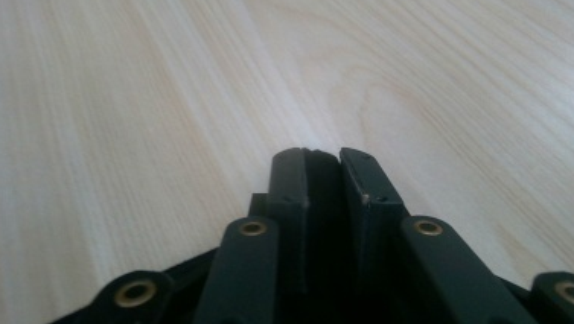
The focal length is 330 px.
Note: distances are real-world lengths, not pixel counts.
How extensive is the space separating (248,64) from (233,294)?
115 millimetres

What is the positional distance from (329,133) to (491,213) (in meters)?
0.065

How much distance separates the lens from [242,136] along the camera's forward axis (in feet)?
0.441

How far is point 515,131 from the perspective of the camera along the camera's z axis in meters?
0.128

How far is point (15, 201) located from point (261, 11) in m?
0.135

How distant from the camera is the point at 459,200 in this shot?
0.120 meters

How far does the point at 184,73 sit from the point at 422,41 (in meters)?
0.110

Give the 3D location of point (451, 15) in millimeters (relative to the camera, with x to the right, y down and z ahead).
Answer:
(78, -70, 154)

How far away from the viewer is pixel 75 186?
13.3 cm

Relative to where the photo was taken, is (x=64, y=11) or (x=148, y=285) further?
(x=64, y=11)

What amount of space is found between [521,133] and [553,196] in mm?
26

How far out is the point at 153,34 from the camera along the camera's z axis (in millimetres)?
164

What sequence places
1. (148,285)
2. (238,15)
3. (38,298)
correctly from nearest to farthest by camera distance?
(148,285) → (38,298) → (238,15)

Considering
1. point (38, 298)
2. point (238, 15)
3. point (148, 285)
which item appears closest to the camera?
point (148, 285)

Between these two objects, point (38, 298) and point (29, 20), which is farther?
point (29, 20)

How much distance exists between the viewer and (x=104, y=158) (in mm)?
137

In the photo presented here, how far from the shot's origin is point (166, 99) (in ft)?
0.479

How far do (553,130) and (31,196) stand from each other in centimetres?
20.8

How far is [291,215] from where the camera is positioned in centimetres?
7.8

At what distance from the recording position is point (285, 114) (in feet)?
0.450

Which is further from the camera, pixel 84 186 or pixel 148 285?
pixel 84 186

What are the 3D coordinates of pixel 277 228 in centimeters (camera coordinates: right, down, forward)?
(-0.2, 1.5, 7.3)

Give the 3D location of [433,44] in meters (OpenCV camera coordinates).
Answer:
(0.067, -0.053, 0.148)
